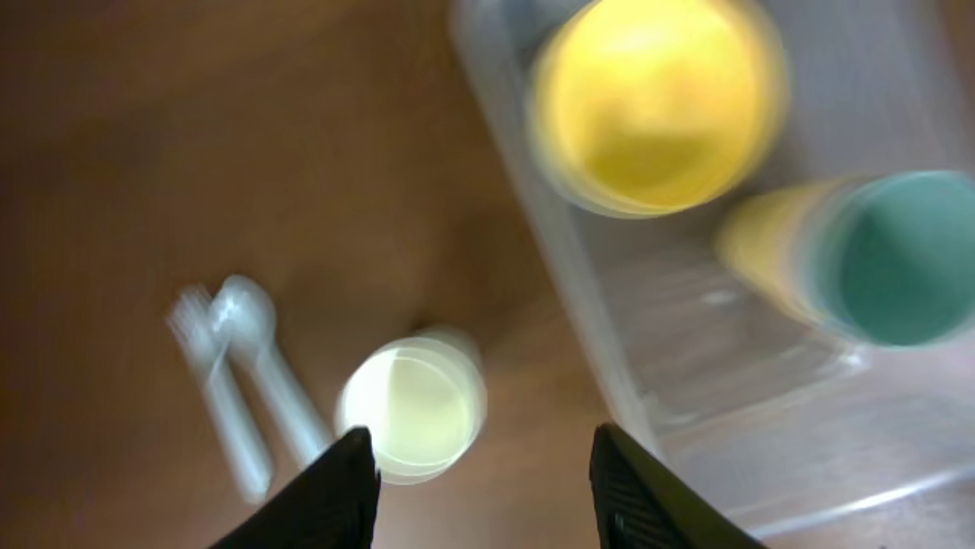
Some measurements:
[request] How far laterally do the gripper fingers have to travel to be aligned with the white fork at x=204, y=349 (centimeters)?
[reply] Left 21.7 cm.
[request] How long is a straight line from the fingertips to the container at x=415, y=394 (centimeters)?
[reply] 20.5 cm.
[request] What distance is the white fork at x=204, y=349 from the camera at (centimeters)?
[reply] 37.5 cm.
[request] How far is it from the fingertips to the yellow bowl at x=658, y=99 (centimeters)?
[reply] 27.6 cm.
